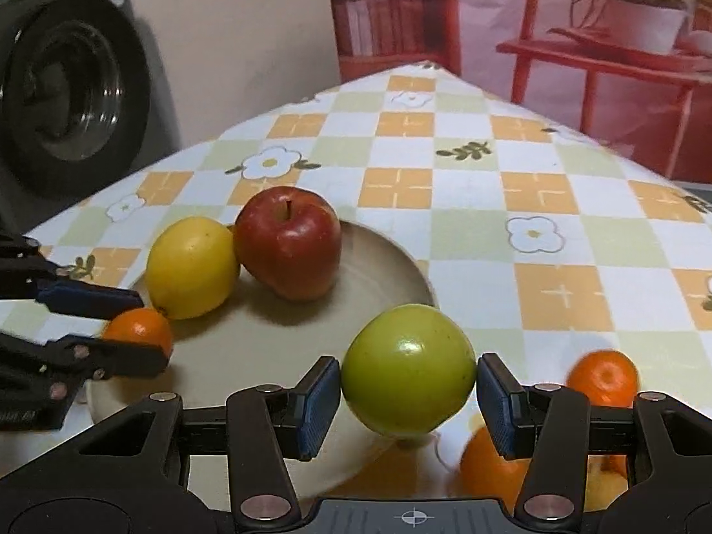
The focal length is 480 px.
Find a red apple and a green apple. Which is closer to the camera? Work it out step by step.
Red apple: pixel (285, 231), depth ≈ 25.2 cm
Green apple: pixel (410, 365), depth ≈ 13.6 cm
Comparison: 13.6 < 25.2
Answer: green apple
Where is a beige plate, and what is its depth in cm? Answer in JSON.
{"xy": [260, 339], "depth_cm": 26.4}
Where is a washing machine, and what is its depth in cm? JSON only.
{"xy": [30, 50], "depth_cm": 69.2}
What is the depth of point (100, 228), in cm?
36.6
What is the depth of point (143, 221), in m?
0.367
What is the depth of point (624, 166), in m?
0.397
